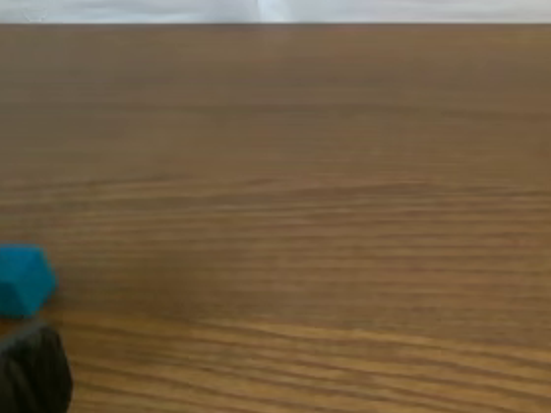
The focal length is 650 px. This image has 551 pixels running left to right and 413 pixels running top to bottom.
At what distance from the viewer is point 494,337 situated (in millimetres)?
305

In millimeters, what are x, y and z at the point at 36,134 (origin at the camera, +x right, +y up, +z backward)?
(-184, 57, -535)

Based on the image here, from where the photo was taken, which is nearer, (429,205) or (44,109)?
(429,205)

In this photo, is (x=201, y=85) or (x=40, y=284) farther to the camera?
(x=201, y=85)

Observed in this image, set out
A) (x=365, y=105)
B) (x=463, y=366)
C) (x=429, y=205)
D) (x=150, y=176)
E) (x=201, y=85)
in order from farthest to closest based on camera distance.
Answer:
(x=201, y=85), (x=365, y=105), (x=150, y=176), (x=429, y=205), (x=463, y=366)

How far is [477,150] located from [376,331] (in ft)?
0.563

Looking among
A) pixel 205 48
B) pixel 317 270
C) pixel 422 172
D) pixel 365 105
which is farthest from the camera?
pixel 205 48

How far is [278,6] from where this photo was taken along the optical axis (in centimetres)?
64.1

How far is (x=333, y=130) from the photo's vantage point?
477 millimetres

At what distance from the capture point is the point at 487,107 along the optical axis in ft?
1.545

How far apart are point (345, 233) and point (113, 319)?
0.444 feet

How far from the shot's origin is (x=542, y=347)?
29.5cm

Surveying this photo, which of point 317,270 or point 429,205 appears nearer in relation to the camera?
point 317,270

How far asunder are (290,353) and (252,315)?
33 mm

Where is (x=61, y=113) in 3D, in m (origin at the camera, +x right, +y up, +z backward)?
(-0.172, 0.078, -0.557)

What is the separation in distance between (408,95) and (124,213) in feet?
0.757

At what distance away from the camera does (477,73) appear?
51.5 cm

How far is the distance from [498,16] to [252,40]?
0.238 m

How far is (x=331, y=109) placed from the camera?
50.1 cm

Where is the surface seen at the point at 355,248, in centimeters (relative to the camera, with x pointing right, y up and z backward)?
(4.7, -2.4, -37.3)

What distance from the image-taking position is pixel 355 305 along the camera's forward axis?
13.28 inches

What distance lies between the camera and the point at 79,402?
12.68 inches

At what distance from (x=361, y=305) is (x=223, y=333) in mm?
71
